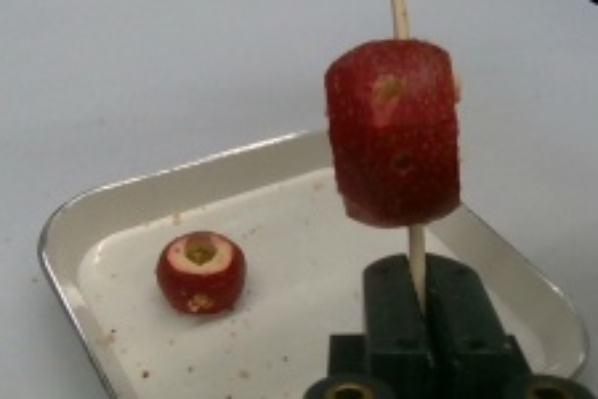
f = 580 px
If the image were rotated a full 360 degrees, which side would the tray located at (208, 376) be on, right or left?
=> left
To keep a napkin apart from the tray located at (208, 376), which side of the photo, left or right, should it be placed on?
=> right
